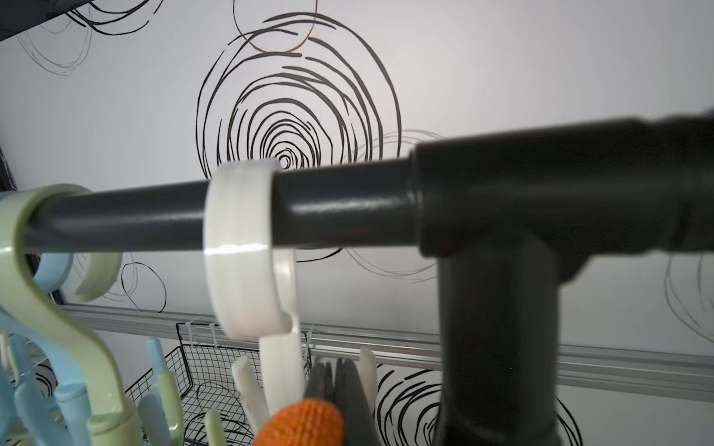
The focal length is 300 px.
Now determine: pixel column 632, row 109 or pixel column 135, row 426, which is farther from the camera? pixel column 632, row 109
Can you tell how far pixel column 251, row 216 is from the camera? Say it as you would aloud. sixty-six millimetres
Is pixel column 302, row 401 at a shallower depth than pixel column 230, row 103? yes
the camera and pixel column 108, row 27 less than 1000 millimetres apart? yes
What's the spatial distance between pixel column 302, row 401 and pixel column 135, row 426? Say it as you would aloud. ninety-six millimetres
